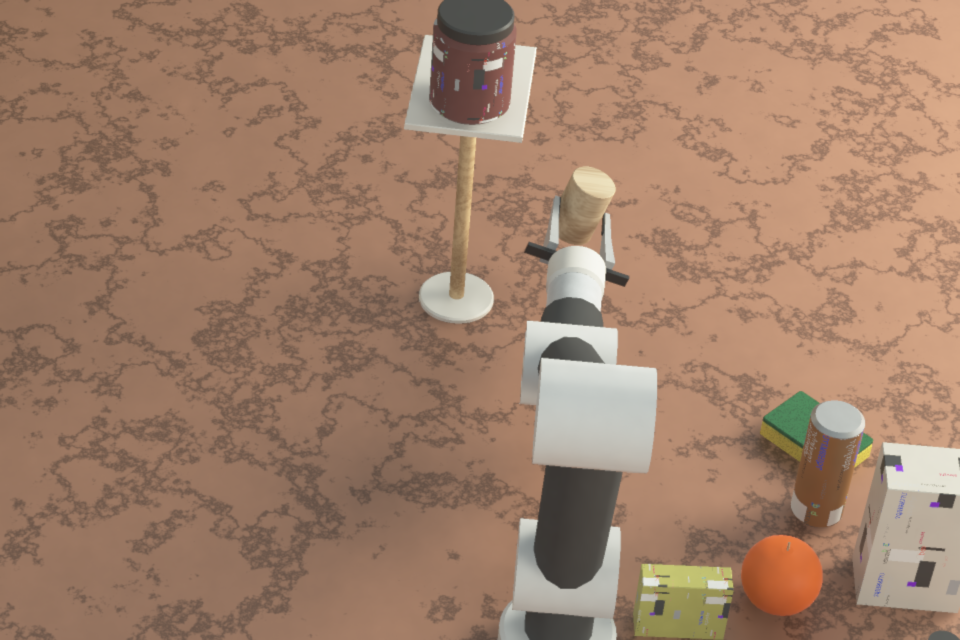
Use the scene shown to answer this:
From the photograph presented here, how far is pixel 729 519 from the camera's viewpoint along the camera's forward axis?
218.7 cm

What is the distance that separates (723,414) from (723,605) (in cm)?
31.7

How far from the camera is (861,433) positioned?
6.915 feet

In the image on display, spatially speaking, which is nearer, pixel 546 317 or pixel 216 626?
pixel 216 626

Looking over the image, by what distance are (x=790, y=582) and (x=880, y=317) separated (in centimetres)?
48.8

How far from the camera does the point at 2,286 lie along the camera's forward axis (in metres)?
2.38

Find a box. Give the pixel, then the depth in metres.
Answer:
(911, 531), 2.040 metres

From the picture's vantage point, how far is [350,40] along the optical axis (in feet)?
9.12

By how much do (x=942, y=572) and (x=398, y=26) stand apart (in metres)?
1.11

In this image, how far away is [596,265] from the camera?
2263 millimetres

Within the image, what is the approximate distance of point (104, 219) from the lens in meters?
2.48

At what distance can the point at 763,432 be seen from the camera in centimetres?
227.5

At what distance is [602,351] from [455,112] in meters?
0.28

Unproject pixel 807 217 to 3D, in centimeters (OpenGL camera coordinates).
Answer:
(38.6, 12.1, -256.4)

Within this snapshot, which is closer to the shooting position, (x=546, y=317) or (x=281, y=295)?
(x=546, y=317)

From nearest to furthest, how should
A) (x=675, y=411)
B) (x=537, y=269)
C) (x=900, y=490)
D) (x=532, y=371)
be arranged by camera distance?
1. (x=900, y=490)
2. (x=532, y=371)
3. (x=675, y=411)
4. (x=537, y=269)

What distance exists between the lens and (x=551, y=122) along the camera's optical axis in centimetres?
267.4

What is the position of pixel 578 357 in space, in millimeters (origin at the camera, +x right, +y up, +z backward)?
(86, -33, -1892)

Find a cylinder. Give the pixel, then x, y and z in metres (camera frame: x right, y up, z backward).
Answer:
(584,204), at (0.113, 0.124, -2.342)
